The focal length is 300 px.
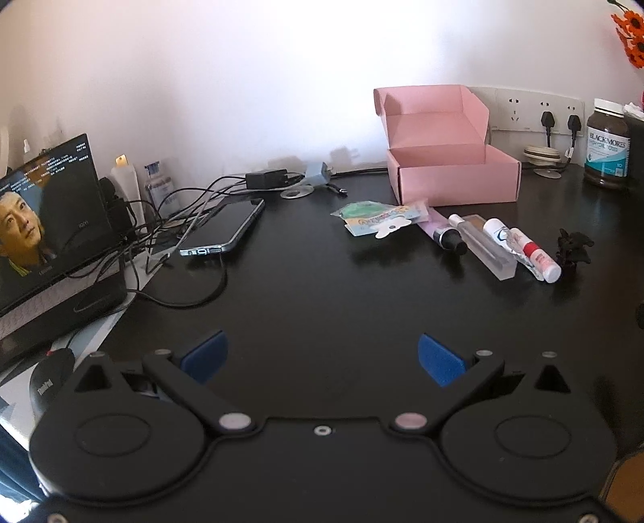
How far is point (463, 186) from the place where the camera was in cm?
34.6

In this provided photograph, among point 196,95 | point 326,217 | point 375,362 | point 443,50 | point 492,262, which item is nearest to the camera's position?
point 375,362

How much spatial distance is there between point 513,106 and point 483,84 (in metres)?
0.079

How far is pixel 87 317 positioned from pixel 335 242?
1.075 feet

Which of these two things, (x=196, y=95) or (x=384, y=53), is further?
(x=196, y=95)

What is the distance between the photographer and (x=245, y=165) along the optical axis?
59.3 cm

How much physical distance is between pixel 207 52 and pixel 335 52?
0.258 meters

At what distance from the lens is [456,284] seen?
0.234m

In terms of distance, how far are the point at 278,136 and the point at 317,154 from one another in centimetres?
8.8

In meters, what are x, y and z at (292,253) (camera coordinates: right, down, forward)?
(-0.032, -0.010, 0.323)

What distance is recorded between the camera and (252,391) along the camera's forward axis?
0.178 meters

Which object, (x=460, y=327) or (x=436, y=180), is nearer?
(x=460, y=327)

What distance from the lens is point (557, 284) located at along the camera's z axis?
0.205 meters

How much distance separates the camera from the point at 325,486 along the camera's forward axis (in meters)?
0.042

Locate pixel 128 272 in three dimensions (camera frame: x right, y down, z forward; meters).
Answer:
(-0.309, 0.016, 0.408)

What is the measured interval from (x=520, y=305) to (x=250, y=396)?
0.209 meters

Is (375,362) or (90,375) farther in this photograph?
(375,362)

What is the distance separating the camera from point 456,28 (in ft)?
1.318

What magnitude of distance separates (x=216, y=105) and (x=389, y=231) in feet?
1.531

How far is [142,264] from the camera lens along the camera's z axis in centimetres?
43.2

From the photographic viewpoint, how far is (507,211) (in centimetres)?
32.9

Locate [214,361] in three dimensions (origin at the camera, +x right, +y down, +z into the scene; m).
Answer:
(-0.045, 0.041, 0.114)

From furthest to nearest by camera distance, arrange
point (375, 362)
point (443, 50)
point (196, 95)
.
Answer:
point (196, 95) → point (443, 50) → point (375, 362)
